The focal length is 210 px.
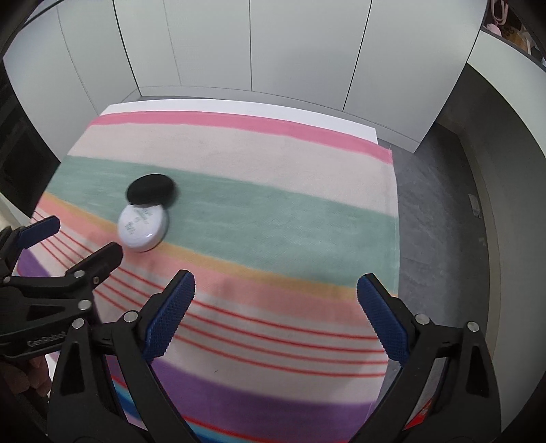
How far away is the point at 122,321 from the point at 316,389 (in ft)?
0.52

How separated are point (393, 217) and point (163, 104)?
0.39 m

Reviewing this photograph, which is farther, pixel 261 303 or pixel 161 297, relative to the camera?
pixel 261 303

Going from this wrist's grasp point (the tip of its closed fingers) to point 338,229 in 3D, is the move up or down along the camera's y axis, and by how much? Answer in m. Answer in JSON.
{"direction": "up", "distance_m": 0.022}

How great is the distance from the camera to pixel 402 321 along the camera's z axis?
0.07 metres

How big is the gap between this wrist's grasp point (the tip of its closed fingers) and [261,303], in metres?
0.05

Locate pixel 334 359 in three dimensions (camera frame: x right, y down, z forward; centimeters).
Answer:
(5.2, 12.2, 14.2)

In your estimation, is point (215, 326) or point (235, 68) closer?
point (215, 326)

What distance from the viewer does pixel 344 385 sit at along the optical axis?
0.424ft

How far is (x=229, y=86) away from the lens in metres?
0.95

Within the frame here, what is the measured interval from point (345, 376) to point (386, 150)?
0.910 ft

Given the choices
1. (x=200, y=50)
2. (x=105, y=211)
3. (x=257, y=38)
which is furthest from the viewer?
(x=200, y=50)

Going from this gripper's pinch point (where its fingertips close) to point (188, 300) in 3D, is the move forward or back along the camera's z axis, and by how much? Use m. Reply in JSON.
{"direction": "back", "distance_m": 0.026}

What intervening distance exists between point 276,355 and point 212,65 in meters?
1.18

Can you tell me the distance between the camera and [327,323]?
0.516ft

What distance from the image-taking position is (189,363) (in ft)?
0.44

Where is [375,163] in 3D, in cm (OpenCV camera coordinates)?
(13.0, -6.6, 24.2)

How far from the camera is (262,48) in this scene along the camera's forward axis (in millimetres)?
721

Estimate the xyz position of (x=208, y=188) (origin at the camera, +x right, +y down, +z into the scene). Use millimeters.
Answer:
(-70, -28, 215)

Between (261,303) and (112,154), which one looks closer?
(261,303)

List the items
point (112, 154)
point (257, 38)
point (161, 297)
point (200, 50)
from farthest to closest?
1. point (200, 50)
2. point (257, 38)
3. point (112, 154)
4. point (161, 297)

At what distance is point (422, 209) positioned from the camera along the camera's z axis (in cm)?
76.5

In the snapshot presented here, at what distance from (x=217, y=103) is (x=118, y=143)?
6.86 inches

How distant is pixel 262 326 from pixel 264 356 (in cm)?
2.7

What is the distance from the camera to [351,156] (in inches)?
9.62

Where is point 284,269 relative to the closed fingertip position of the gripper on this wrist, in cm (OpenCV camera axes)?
(0.8, 1.1, 5.0)

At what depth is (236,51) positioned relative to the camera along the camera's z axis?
75.6cm
